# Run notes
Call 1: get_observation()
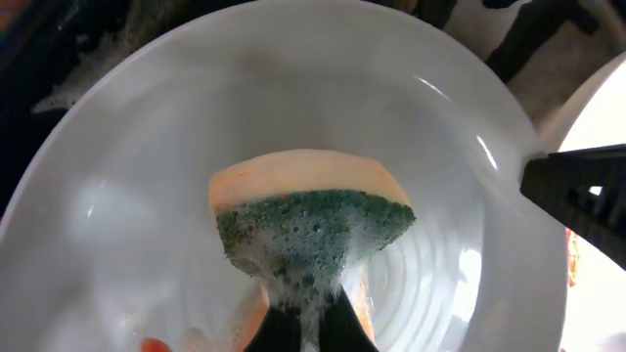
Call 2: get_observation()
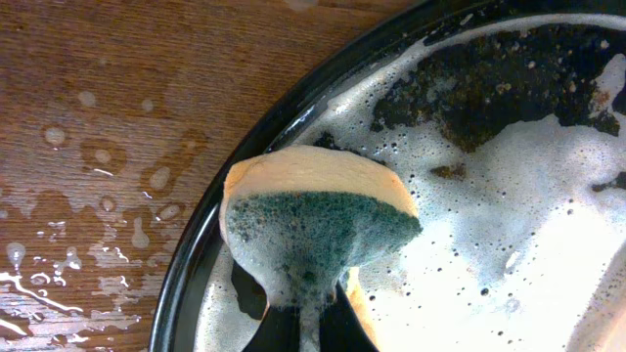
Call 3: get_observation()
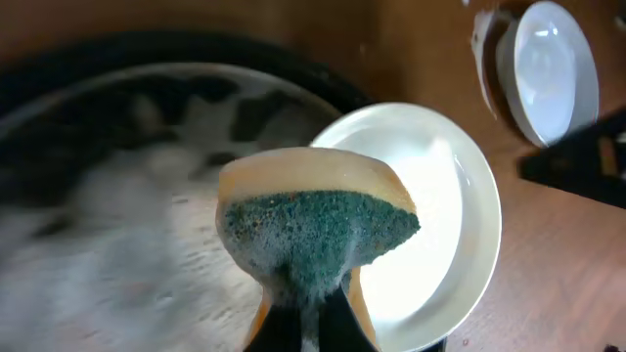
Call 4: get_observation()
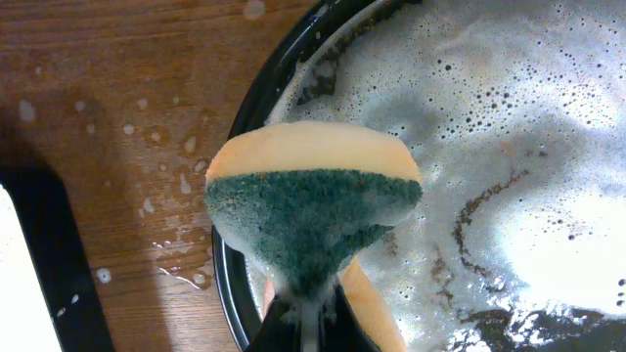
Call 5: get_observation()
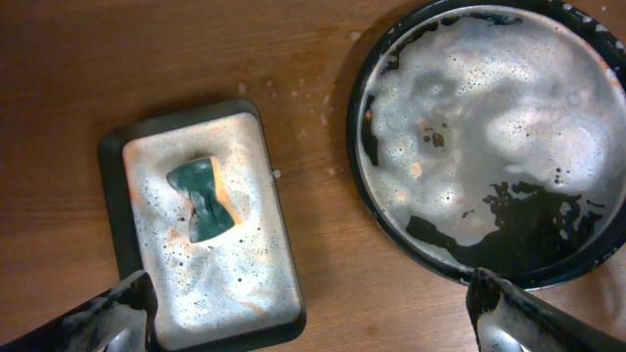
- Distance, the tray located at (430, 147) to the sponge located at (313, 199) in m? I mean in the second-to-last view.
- 0.143 m
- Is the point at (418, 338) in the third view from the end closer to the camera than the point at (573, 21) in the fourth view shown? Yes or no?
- No
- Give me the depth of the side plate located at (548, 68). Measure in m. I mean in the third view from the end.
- 0.414 m
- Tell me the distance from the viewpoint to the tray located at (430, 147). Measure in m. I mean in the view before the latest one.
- 0.196 m
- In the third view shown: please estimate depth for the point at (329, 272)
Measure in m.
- 0.078 m
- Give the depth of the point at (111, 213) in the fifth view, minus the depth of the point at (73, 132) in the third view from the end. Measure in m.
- 0.179 m
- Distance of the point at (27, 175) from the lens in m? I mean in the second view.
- 0.123 m
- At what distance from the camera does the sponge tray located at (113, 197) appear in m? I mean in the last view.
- 0.365 m
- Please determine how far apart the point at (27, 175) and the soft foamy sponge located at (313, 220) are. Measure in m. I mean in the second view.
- 0.122 m
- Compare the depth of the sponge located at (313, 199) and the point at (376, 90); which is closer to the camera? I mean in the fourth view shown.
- The sponge located at (313, 199)
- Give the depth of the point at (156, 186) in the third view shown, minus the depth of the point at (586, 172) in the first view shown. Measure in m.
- 0.090 m
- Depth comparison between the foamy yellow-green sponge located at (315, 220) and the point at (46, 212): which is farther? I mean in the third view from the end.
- The point at (46, 212)
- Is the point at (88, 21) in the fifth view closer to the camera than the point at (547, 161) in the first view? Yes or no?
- No
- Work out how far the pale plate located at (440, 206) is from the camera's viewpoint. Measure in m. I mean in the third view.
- 0.279 m
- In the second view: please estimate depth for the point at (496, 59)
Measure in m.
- 0.132 m
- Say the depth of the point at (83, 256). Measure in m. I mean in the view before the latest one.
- 0.213 m
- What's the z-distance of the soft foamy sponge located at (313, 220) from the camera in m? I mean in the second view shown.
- 0.077 m
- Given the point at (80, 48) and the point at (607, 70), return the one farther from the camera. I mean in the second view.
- The point at (607, 70)
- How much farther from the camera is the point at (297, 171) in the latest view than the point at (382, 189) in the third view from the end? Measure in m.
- 0.301 m
